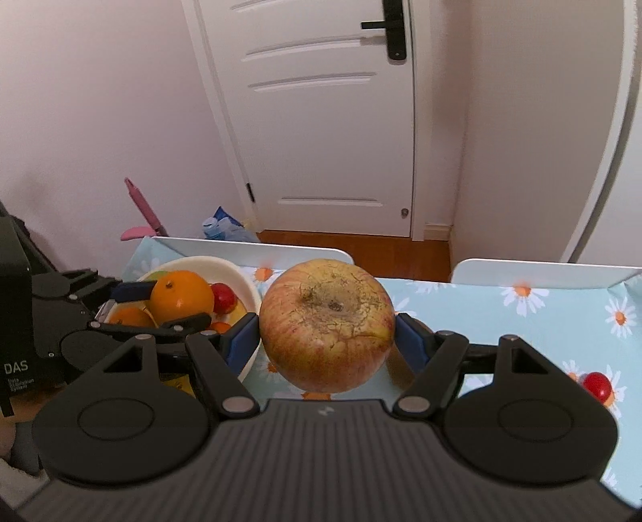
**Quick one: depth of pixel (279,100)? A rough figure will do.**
About 1052 millimetres

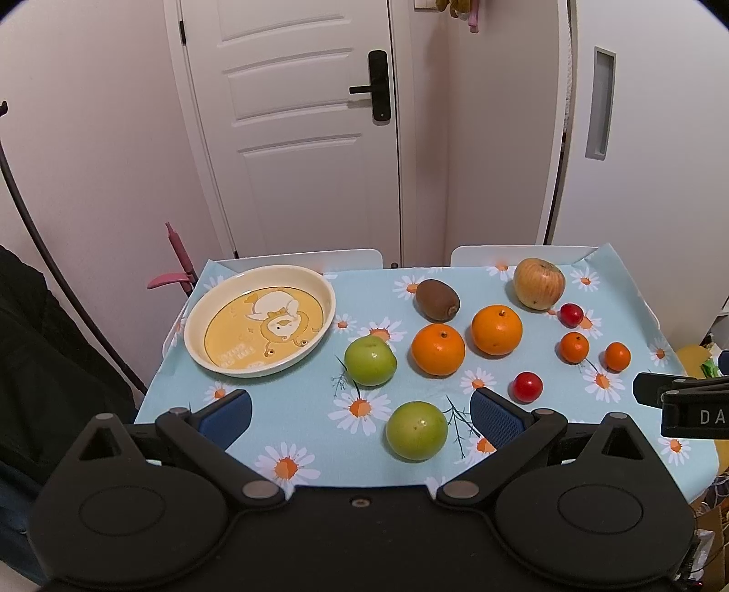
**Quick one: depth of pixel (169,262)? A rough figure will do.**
About 1057 millimetres

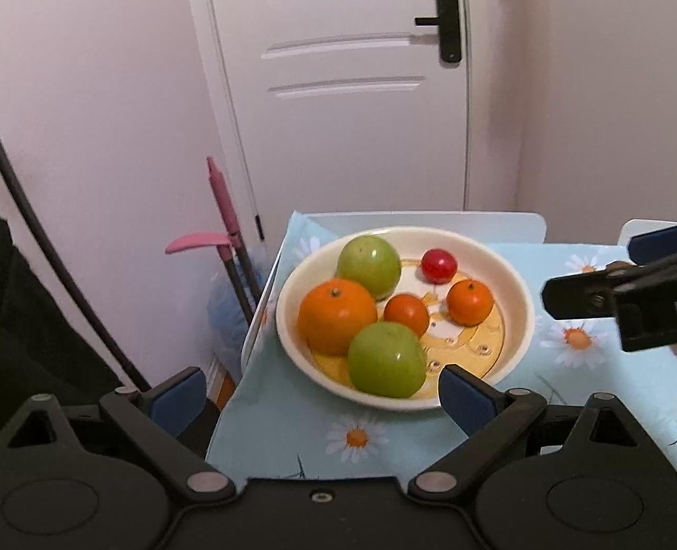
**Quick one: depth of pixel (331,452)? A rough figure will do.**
About 232 millimetres

